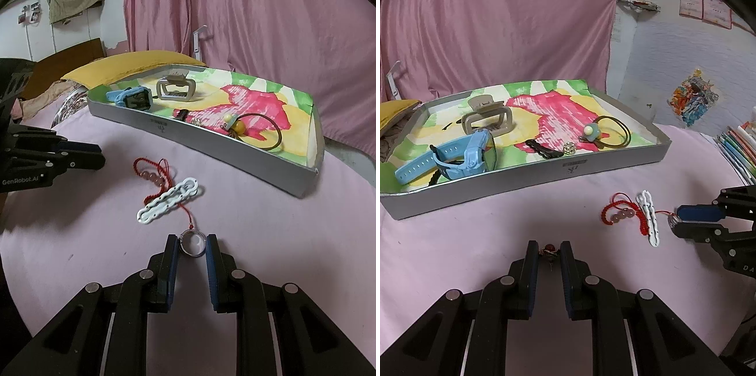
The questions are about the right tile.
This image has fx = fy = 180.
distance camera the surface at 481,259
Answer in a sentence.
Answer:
From the look of it, the surface at 481,259 is 10.6 cm from the camera.
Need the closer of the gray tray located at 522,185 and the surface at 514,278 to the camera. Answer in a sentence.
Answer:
The gray tray located at 522,185 and the surface at 514,278 differ in depth, and the closer of them is the surface at 514,278.
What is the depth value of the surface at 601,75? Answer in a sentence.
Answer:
The z-distance from the camera to the surface at 601,75 is 116.9 cm.
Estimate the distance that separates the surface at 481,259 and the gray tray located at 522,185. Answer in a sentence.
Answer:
A string stretched from the surface at 481,259 to the gray tray located at 522,185 would measure 7.1 cm.
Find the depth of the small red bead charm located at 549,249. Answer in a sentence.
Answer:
The range from the camera to the small red bead charm located at 549,249 is 12.0 cm.
